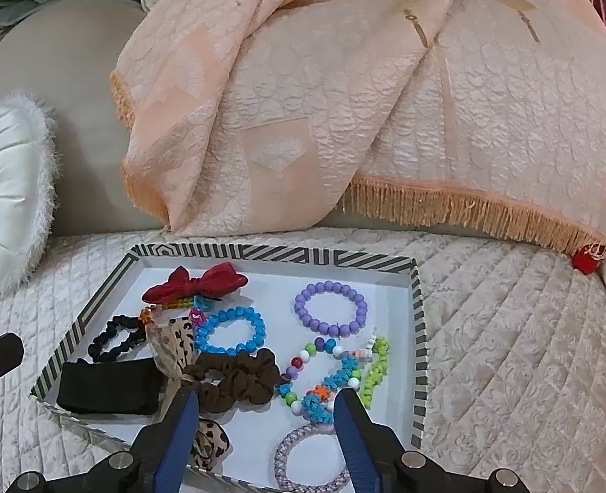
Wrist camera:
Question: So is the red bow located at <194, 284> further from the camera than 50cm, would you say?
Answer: no

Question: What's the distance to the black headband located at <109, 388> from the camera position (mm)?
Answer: approximately 219mm

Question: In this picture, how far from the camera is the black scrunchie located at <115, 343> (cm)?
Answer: approximately 29.1cm

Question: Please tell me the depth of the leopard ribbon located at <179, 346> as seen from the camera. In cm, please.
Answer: approximately 25.2cm

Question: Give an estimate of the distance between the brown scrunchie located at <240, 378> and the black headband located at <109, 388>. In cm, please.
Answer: approximately 11.5cm

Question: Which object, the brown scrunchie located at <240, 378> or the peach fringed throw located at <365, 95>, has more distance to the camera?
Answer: the peach fringed throw

